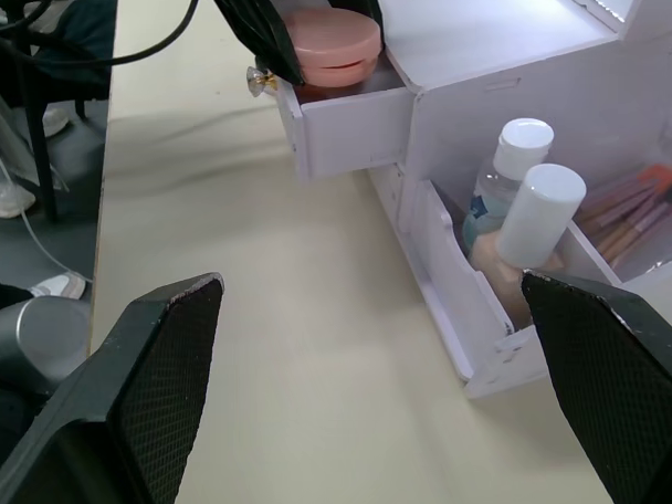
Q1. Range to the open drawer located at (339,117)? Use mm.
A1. Estimated at 224 millimeters.

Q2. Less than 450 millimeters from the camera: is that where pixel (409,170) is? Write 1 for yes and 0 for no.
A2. 1

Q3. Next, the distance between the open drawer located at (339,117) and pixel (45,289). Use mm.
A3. Just about 1225 millimeters.

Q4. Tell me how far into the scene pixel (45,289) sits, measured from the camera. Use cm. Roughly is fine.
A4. That's 116 centimeters.

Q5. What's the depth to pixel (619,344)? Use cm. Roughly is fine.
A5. Somewhere near 7 centimeters.

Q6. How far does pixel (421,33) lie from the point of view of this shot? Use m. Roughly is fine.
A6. That's 0.25 meters.

